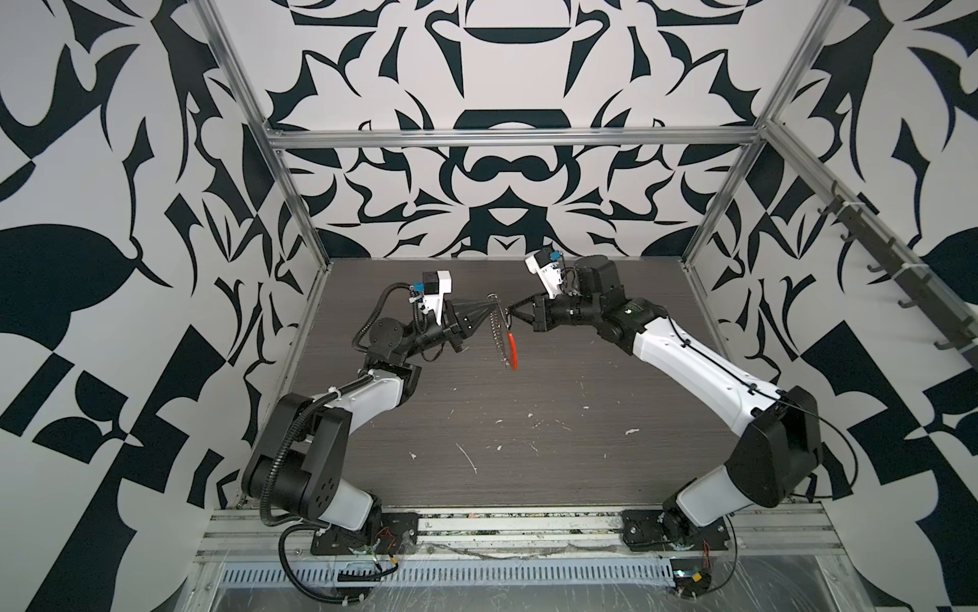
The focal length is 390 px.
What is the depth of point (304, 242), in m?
1.187
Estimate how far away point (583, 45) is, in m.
0.821
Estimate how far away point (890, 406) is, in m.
0.657
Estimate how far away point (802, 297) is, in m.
0.848
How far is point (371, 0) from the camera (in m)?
0.757
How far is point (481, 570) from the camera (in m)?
0.716
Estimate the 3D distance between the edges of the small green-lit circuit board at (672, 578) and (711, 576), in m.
0.071
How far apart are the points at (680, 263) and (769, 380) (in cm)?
45.8
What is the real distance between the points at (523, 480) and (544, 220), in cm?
73.0
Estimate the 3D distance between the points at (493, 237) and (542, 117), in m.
0.397
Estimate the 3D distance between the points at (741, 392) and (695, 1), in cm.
77.2
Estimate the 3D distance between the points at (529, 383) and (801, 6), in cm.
97.4
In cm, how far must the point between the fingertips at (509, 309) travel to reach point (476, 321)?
9.2
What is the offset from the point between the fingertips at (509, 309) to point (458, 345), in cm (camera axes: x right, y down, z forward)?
-9.6, 6.1, -9.1
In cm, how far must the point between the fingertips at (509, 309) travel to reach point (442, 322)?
16.1
